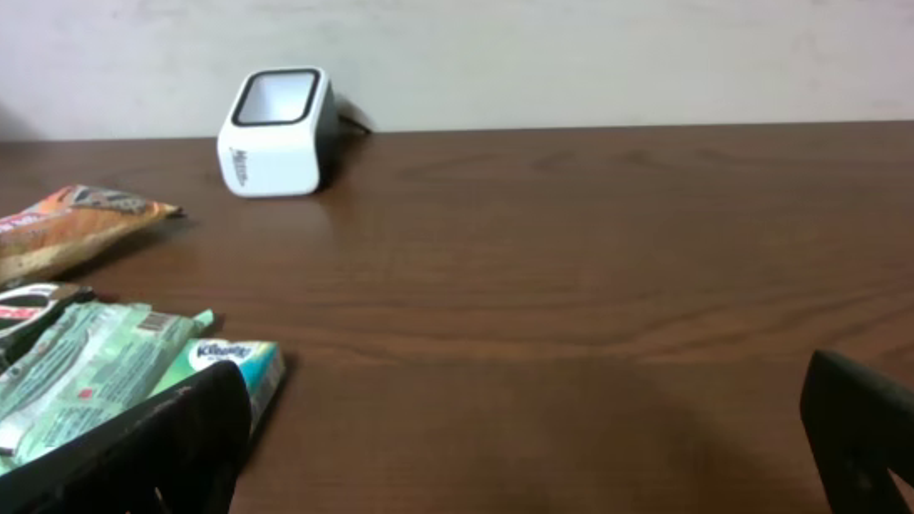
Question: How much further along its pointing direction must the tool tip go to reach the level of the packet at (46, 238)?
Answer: 25.7cm along the approach axis.

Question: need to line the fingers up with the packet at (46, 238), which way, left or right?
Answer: Left, I think.

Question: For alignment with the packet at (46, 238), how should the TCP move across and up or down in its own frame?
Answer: It's 32.7cm left and 10.1cm down in the gripper's frame.

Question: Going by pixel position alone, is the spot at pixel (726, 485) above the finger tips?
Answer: No.

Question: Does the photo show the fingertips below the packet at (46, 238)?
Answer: Yes.

